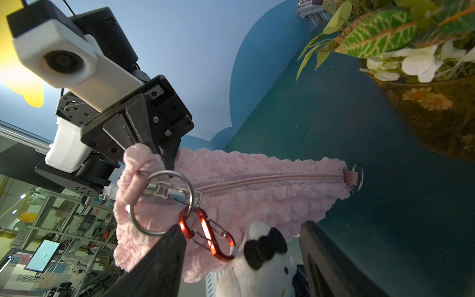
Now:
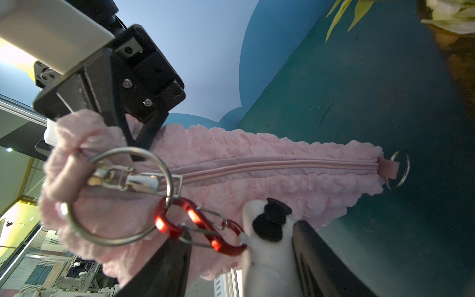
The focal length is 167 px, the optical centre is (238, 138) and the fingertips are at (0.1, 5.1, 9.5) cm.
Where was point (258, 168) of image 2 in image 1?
[254, 182]
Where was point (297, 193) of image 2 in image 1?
[285, 200]
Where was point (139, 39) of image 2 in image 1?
[163, 85]
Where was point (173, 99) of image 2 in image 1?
[185, 128]
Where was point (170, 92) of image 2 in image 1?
[183, 123]
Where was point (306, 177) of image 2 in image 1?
[291, 187]
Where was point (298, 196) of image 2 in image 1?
[286, 202]
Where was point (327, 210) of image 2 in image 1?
[310, 214]
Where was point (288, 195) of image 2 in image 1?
[278, 202]
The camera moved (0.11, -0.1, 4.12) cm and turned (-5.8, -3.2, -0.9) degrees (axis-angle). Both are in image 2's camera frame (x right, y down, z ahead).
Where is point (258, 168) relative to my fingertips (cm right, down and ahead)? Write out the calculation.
Match in image 1: (254, 182)
Lens distortion: small
Corrected for the turn = (254, 182) rotated by (5.8, 3.2, 0.9) degrees = (262, 165)
Shift in x = 262 - 258 = 4 px, too small to triangulate
Estimated depth ≈ 14.1 cm
Right of the camera ≈ 1.8 cm
Down from the camera ≈ 2.3 cm
From the fingertips = (right, down, depth) - fingertips = (1.8, 2.3, 14.1) - (0.1, 5.1, 9.5) = (1.7, -2.8, 4.6) cm
Between the fingers? no
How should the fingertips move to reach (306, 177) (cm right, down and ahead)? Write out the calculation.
Match in image 1: (291, 187)
Lens distortion: small, but non-square pixels can throw off triangulation
Estimated depth ≈ 15.9 cm
Right of the camera ≈ 6.5 cm
Down from the camera ≈ 3.4 cm
From the fingertips = (right, down, depth) - fingertips = (6.5, 3.4, 15.9) - (0.1, 5.1, 9.5) = (6.4, -1.7, 6.4) cm
Between the fingers? no
